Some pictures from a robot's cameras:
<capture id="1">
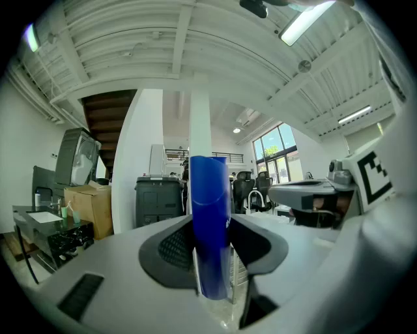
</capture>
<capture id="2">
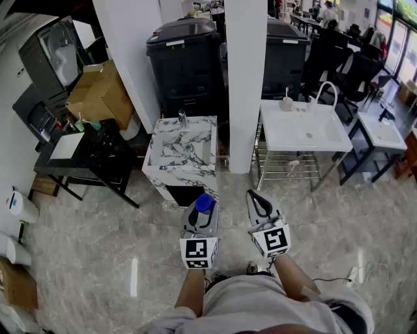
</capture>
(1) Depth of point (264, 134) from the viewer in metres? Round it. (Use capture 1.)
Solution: Point (264, 134) sits about 6.3 metres away.
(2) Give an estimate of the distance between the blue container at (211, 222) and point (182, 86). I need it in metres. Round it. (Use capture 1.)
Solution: That's roughly 1.8 metres.
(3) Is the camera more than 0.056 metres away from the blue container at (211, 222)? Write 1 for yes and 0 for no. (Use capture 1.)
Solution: 1
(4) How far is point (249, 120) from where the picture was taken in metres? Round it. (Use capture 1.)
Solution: Its depth is about 5.6 metres.
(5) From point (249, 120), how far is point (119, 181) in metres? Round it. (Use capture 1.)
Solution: It comes to 6.7 metres.
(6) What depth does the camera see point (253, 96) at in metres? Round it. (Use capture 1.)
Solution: The depth is 1.6 metres.
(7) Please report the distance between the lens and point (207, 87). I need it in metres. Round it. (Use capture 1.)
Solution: About 1.2 metres from the camera.
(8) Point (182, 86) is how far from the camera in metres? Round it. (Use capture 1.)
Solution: 1.2 metres, roughly.
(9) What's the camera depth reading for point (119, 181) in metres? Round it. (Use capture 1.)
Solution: Estimated at 0.8 metres.
